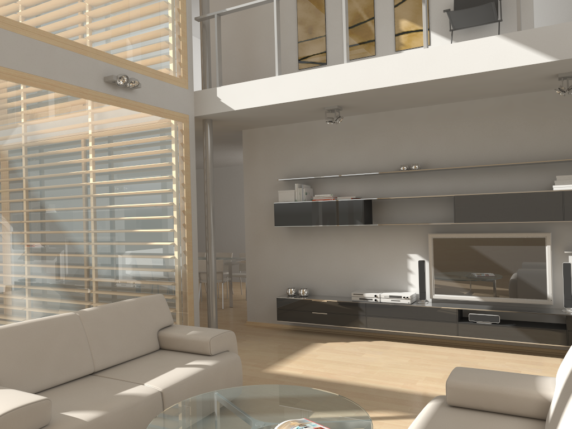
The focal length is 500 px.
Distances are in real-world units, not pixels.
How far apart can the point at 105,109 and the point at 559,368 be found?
166 inches

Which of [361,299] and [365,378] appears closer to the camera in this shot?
[365,378]

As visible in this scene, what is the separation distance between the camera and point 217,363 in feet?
11.9

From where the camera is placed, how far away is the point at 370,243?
6.02 meters

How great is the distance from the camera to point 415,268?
5.75 metres

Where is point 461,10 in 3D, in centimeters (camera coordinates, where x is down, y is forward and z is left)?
(-204, 496, -175)

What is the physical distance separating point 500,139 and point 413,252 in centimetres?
155

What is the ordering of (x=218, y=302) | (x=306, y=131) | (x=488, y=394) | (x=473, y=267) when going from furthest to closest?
(x=218, y=302) > (x=306, y=131) > (x=473, y=267) > (x=488, y=394)

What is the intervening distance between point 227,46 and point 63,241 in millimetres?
3919

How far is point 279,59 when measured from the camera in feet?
17.8

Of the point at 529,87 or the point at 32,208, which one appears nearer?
the point at 32,208

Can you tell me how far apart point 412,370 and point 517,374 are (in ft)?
6.72

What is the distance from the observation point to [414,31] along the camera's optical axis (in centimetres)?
573

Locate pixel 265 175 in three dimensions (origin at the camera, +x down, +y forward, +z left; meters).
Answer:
(-0.53, 6.72, 0.28)

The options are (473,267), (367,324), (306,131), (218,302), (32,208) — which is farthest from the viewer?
(218,302)

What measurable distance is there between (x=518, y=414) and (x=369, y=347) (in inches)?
121

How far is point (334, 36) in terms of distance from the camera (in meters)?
6.22

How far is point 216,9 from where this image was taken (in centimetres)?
709

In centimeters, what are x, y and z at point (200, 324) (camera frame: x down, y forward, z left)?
(154, 693, 119)

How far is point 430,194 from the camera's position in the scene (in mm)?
5666

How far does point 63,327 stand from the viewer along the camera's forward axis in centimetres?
332

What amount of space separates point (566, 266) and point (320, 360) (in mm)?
2616

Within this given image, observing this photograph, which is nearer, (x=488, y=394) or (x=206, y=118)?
(x=488, y=394)
